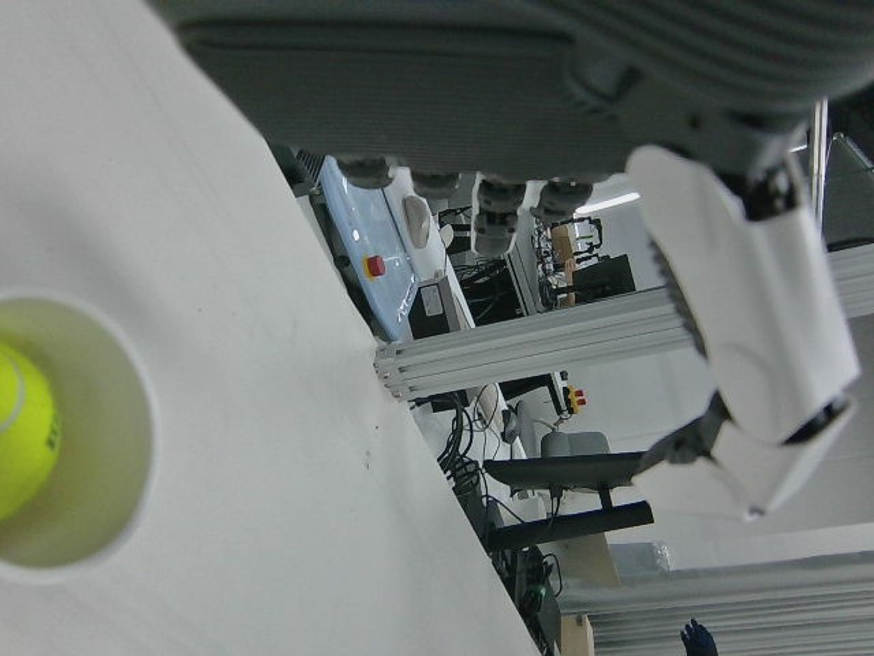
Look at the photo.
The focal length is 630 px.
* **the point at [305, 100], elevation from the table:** 23.0 centimetres
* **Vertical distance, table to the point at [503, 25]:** 26.0 centimetres
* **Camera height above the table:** 26.6 centimetres
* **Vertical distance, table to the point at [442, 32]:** 25.3 centimetres
